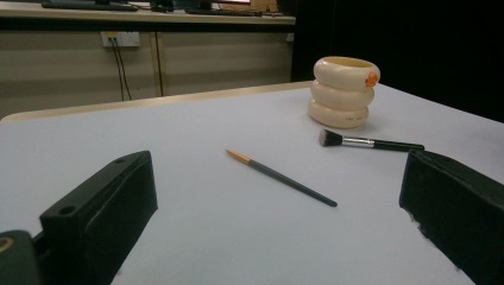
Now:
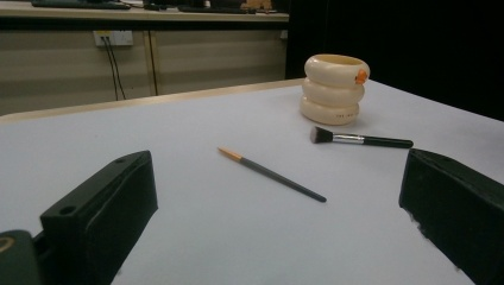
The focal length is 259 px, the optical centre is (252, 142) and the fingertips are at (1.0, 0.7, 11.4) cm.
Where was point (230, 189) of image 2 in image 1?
[238, 191]
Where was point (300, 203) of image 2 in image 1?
[309, 207]
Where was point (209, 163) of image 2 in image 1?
[216, 164]
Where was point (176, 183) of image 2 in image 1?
[183, 184]
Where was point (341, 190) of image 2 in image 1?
[352, 194]
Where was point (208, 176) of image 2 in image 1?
[216, 178]
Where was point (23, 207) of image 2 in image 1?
[26, 205]
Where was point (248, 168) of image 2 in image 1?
[257, 170]
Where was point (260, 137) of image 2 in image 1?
[269, 139]
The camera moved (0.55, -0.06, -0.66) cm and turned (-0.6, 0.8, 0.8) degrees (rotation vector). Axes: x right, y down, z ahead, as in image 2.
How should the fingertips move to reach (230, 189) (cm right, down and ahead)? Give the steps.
In image 1: (238, 191)
Lens distortion: small
Without the rotation = (238, 191) rotated by (0.6, -0.8, -0.8) degrees = (235, 188)
Parallax in x = 235 − 230 = 5 px, too small to triangulate
Depth by eye ≈ 27.5 cm
Right of the camera = (x − centre x) × depth ÷ focal length = (230 − 252) × 27.5 ÷ 259 = -2.3 cm
Down from the camera = (y − centre y) × depth ÷ focal length = (189 − 142) × 27.5 ÷ 259 = 5.0 cm
Offset = (right, down, depth) − fingertips = (-2.3, 5.0, 27.5) − (1.0, 0.7, 11.4) = (-3.3, 4.3, 16.1) cm
Between the fingers? no
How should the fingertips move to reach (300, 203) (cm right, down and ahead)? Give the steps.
In image 1: (309, 207)
Lens distortion: small
Without the rotation = (309, 207) rotated by (0.6, -0.8, -0.8) degrees = (306, 203)
Parallax in x = 306 − 300 = 6 px, too small to triangulate
Depth by eye ≈ 26.2 cm
Right of the camera = (x − centre x) × depth ÷ focal length = (300 − 252) × 26.2 ÷ 259 = 4.9 cm
Down from the camera = (y − centre y) × depth ÷ focal length = (203 − 142) × 26.2 ÷ 259 = 6.2 cm
Offset = (right, down, depth) − fingertips = (4.9, 6.2, 26.2) − (1.0, 0.7, 11.4) = (3.9, 5.5, 14.8) cm
Between the fingers? no
